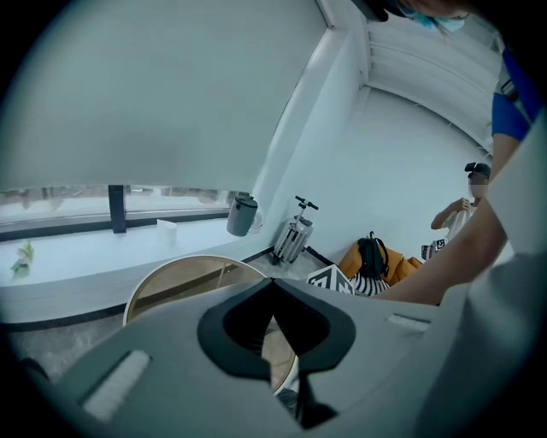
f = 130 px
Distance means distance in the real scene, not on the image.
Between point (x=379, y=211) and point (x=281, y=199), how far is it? 1.40 meters
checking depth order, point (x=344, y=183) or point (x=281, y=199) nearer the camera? point (x=281, y=199)
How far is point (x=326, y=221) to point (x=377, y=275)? 1.00 meters
